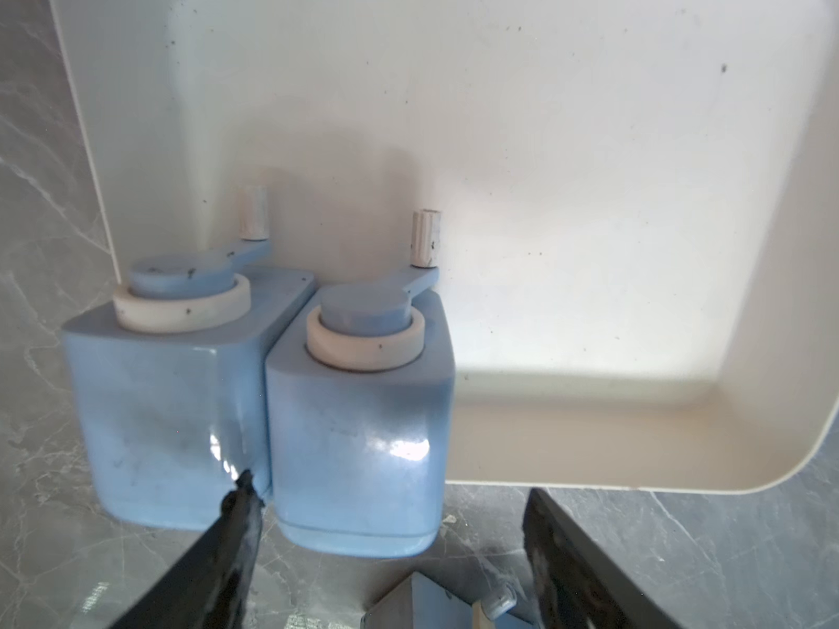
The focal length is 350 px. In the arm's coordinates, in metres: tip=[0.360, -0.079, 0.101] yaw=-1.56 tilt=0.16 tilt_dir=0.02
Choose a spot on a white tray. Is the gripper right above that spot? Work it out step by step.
White tray: pixel (659, 158)
Going straight down, the gripper lands at: (396, 490)
Gap right in the picture ≈ 0.108 m
Gap up in the picture ≈ 0.087 m
Picture right, in the arm's axes = (cos(yaw), sin(yaw)) = (cos(-1.56), sin(-1.56)) = (0.011, -1.000)
Picture up, in the arm's axes = (-sin(yaw), cos(yaw)) = (1.000, 0.011)
Move = gap right × picture right + gap up × picture up = 0.108 × (0.011, -1.000) + 0.087 × (1.000, 0.011) = (0.088, -0.107) m
Goal = tip + move = (0.360, -0.079) + (0.088, -0.107) = (0.448, -0.186) m
Length of the move = √(0.088² + (-0.107)²) = 0.139 m
Lined up (within 0.02 m)? 0.139 ≥ 0.02, so no
